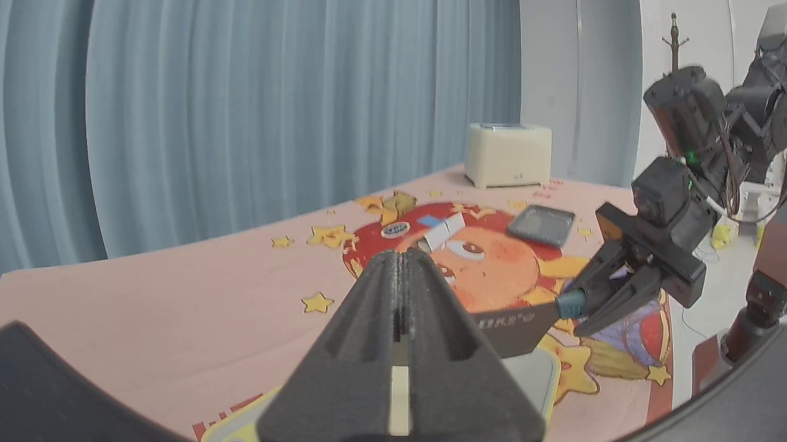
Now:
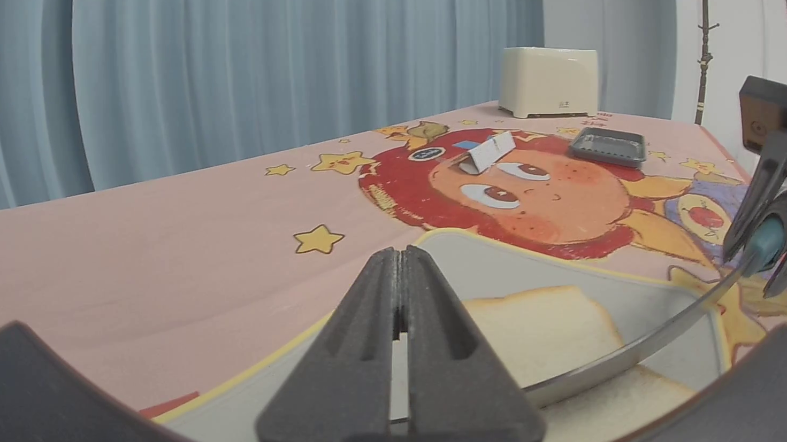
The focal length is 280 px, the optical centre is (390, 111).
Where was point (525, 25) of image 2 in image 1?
[503, 77]
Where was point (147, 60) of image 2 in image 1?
[154, 117]
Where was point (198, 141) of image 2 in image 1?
[195, 190]
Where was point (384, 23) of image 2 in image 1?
[369, 83]
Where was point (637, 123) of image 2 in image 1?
[583, 192]
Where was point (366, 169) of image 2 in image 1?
[348, 244]
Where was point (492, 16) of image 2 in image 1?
[470, 71]
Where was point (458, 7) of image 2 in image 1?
[438, 65]
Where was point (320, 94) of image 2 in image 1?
[307, 150]
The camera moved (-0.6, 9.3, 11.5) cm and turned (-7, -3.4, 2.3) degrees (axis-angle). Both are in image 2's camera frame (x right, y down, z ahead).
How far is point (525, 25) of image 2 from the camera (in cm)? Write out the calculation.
Same point in image 1: (503, 77)
Lens distortion: too large to triangulate
Depth by eye: about 219.3 cm
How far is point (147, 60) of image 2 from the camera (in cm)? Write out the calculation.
Same point in image 1: (154, 117)
Lens distortion: too large to triangulate
Depth by eye: about 58.1 cm
